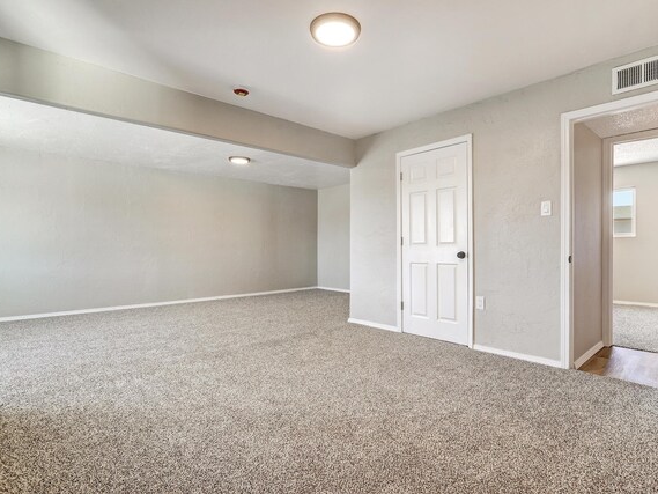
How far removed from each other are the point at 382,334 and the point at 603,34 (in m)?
3.10

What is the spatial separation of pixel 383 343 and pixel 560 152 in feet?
7.58

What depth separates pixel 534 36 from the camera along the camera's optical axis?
2.22 m

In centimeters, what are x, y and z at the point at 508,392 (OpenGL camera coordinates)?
(119, -97, -227)

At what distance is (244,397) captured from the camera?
229 cm

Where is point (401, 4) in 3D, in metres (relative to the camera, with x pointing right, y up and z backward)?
(0.42, 1.38, -1.96)

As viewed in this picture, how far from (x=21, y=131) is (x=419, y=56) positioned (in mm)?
4619

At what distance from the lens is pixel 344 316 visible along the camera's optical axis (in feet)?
16.1

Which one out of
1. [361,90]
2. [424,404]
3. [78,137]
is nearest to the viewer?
[424,404]

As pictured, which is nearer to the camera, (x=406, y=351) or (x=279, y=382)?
(x=279, y=382)

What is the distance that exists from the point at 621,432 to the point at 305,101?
332 cm

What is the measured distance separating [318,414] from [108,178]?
212 inches

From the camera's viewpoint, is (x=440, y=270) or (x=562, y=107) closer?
(x=562, y=107)

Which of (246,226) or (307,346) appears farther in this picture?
(246,226)

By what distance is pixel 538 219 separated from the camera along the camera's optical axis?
2.86 m

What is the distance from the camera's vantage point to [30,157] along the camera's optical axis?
5101 millimetres

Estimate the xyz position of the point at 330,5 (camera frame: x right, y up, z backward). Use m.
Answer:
(0.01, 1.37, -1.99)

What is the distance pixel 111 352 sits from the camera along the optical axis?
3.38 m

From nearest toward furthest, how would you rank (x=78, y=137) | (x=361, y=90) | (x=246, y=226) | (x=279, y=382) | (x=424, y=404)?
1. (x=424, y=404)
2. (x=279, y=382)
3. (x=361, y=90)
4. (x=78, y=137)
5. (x=246, y=226)

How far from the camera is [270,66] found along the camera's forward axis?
270 cm

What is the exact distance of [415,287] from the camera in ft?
12.6

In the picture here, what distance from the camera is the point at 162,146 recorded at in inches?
187

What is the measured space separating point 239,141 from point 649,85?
10.8 ft
